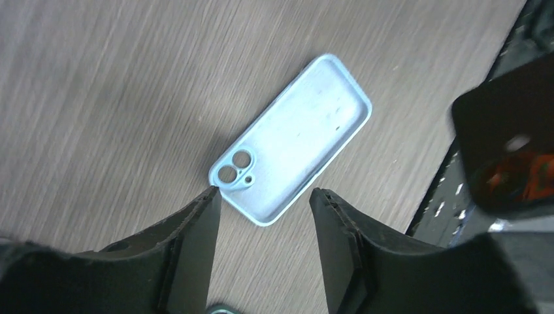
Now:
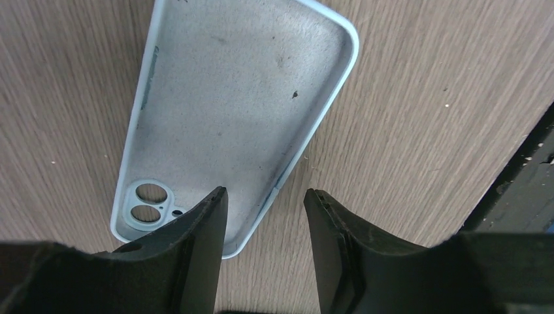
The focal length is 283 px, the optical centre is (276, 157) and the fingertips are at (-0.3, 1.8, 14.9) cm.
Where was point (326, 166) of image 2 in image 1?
[337, 177]
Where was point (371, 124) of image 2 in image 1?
[363, 159]
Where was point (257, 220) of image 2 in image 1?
[290, 202]
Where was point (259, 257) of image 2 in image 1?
[273, 242]
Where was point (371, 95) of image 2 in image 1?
[366, 142]
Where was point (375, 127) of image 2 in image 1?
[364, 161]
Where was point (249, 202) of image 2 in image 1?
[292, 186]
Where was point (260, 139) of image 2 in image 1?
[314, 146]
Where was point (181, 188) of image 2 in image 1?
[260, 162]
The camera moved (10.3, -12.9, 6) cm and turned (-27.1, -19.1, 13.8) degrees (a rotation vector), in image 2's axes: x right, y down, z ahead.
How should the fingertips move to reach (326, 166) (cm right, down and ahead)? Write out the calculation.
Same point in image 1: (337, 177)
Lens distortion: small
Without the rotation = (337, 177) rotated by (27.1, 19.1, -13.8) degrees = (447, -6)
Disparity in y = -6 - 166 = -172 px
Pixels from centre = -6 - 157 = -163 px
Depth = (focal length × move down - pixels from centre × move ahead) / disparity = (283 × (-12.9) - (-163) × 6) / (-172) = (-3650.7 - (-978)) / (-172) = -2672.7 / (-172) = 15.5 cm
Right of the camera = (x - centre x) × depth / focal length = (326 - 276) × 15.5 / 283 = 2.7 cm
Down from the camera = (y - centre y) × depth / focal length = (166 - 157) × 15.5 / 283 = 0.5 cm
Offset = (right, down, depth) - fingertips = (2.7, 0.5, 15.5) - (-0.3, 1.8, 14.9) = (3.0, -1.3, 0.6) cm
Would closing now pinch that exact spot? maybe
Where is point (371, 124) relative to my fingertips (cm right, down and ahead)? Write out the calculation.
Same point in image 1: (363, 159)
Lens distortion: small
Without the rotation = (363, 159) rotated by (27.1, 19.1, -13.8) degrees = (486, -46)
Disparity in y = -46 - 124 = -170 px
Pixels from centre = -46 - 157 = -203 px
Depth = (focal length × move down - pixels from centre × move ahead) / disparity = (283 × (-12.9) - (-203) × 6) / (-170) = (-3650.7 - (-1218)) / (-170) = -2432.7 / (-170) = 14.3 cm
Right of the camera = (x - centre x) × depth / focal length = (371 - 276) × 14.3 / 283 = 4.8 cm
Down from the camera = (y - centre y) × depth / focal length = (124 - 157) × 14.3 / 283 = -1.7 cm
Offset = (right, down, depth) - fingertips = (4.8, -1.7, 14.3) - (-0.3, 1.8, 14.9) = (5.1, -3.5, -0.6) cm
Would closing now pinch that exact spot? no
